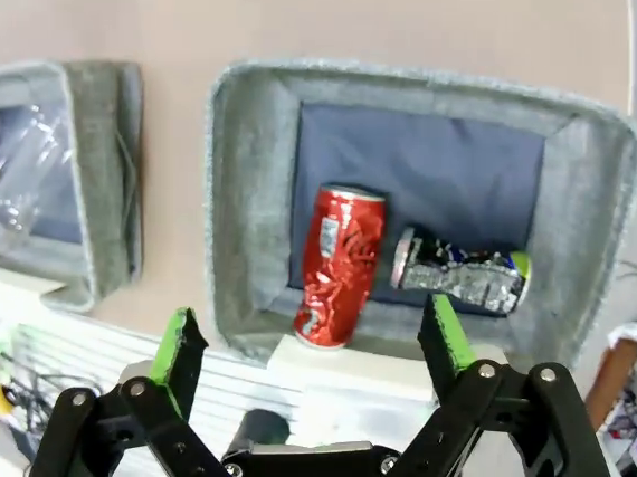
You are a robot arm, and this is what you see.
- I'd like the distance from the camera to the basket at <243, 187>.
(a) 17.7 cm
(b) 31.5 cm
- (b)
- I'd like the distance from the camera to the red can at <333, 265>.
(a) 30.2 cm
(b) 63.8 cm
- (a)
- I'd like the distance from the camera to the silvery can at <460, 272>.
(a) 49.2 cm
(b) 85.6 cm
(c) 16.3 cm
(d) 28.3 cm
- (d)
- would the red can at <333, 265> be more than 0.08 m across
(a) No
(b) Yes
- (a)
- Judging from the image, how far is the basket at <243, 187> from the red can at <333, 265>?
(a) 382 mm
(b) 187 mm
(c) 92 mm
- (c)
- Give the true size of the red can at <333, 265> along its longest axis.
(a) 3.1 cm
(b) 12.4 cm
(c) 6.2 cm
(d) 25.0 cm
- (b)
